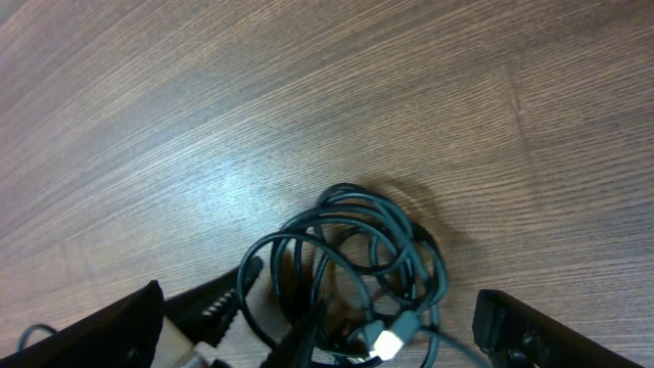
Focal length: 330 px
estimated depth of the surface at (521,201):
20.5 centimeters
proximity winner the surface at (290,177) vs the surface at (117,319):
The surface at (117,319)
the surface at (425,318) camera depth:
23.2 centimeters
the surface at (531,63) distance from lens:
19.8 centimeters
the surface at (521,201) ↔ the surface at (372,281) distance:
11.4 centimeters
